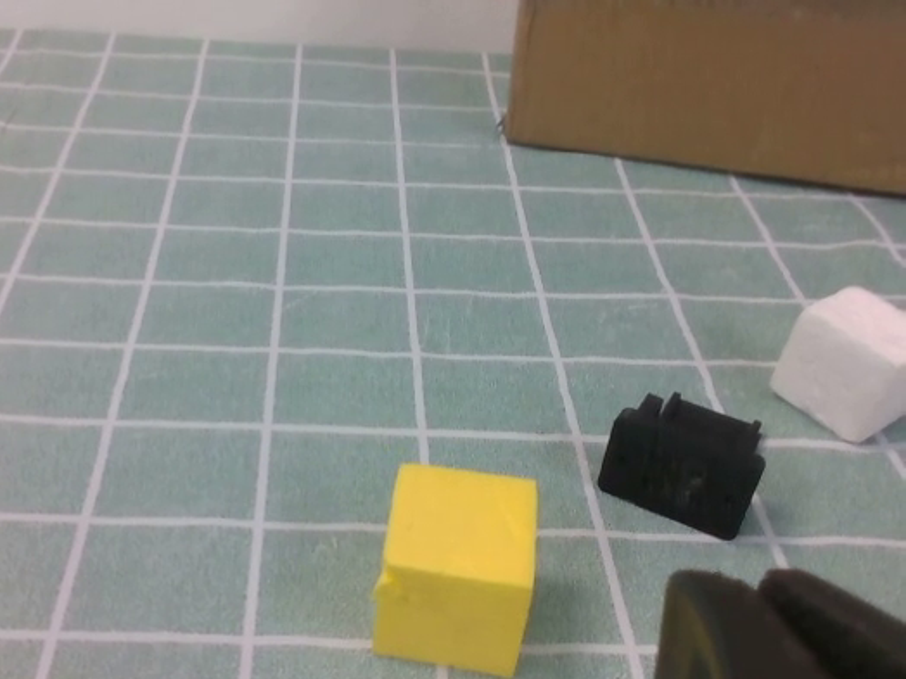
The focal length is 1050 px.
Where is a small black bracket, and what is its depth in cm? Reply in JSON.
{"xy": [682, 467], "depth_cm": 29.1}
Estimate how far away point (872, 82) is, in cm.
41.8
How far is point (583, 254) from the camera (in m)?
0.41
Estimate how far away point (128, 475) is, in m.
0.31
